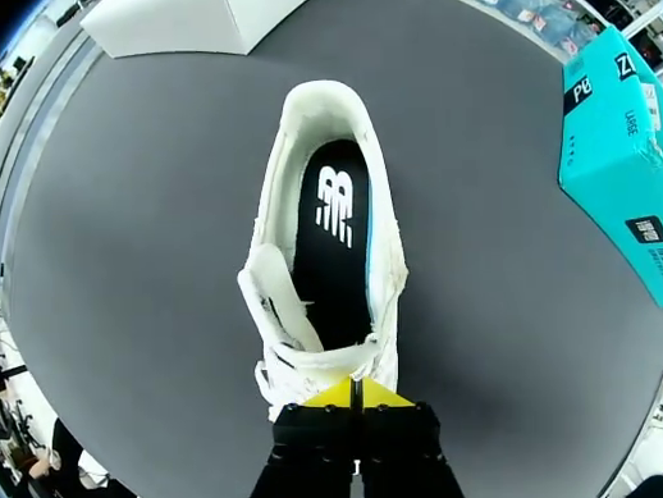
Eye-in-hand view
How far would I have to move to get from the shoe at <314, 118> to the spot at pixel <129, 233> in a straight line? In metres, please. 0.245
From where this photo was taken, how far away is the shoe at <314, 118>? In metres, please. 0.155
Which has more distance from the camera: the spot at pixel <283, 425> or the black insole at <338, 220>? black insole at <338, 220>
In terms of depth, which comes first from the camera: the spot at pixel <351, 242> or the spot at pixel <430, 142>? spot at pixel <351, 242>
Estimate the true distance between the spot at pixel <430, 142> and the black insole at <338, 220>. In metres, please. 0.135
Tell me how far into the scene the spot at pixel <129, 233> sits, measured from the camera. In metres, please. 0.246
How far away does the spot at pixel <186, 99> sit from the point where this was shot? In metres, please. 0.261
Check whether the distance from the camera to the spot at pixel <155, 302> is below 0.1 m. nope
